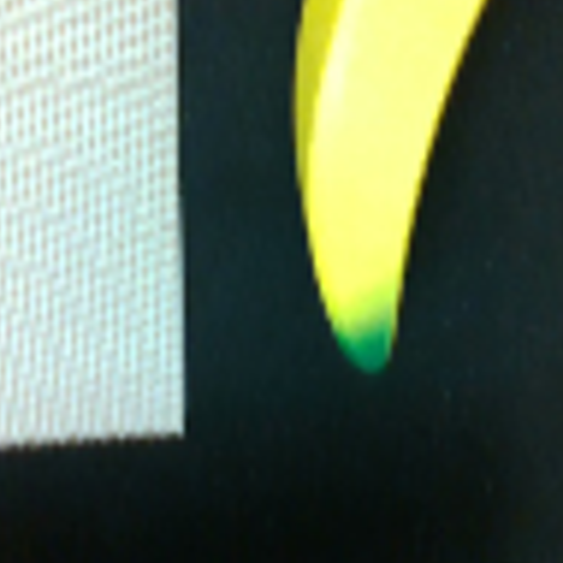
From the camera, how far is point (x=548, y=275) in m? Roughly is fine.
0.14m

Any idea how far point (x=494, y=269) is from point (x=157, y=340) in m? Roughly is fine.
0.07m

does point (x=305, y=257) sit further than 0.1m away from the lens
Return a boolean.
True

Compute the depth of point (x=447, y=376) in camera coordinates. [m] Roughly is fine.
0.15m

If you stretched a string from point (x=530, y=145) straight to point (x=305, y=257), how long would it be in m? Roughly is fine.
0.04m

what's the real distance point (x=548, y=275) to point (x=174, y=287)
[m] Roughly is fine.
0.07m

Tell me how far into the scene point (x=494, y=269) sits, measured from the camera. [m] Roughly is fine.
0.14m

From the camera, how far is point (x=174, y=287) in m? Roughly is fine.
0.14m

